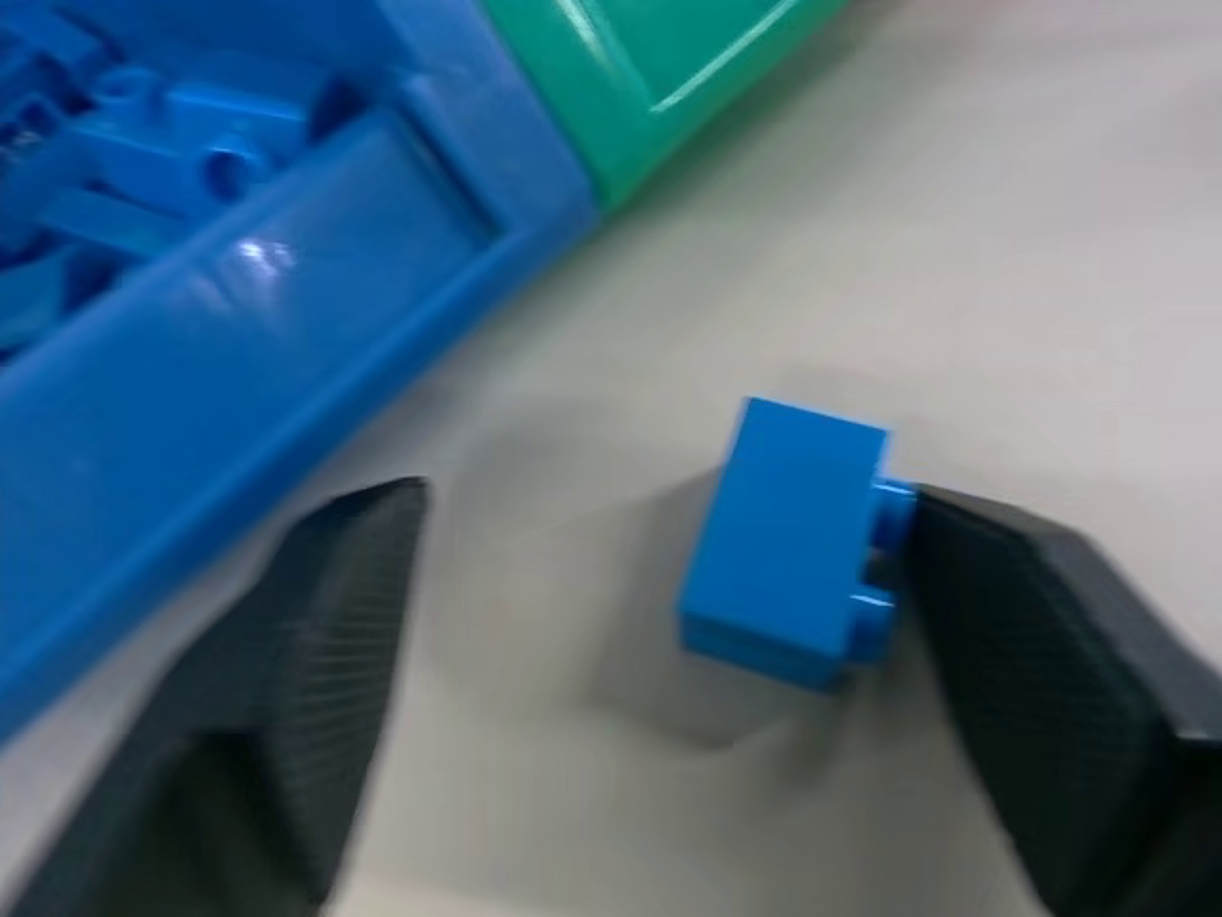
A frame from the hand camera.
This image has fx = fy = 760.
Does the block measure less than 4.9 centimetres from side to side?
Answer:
Yes
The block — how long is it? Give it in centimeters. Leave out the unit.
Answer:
3.3
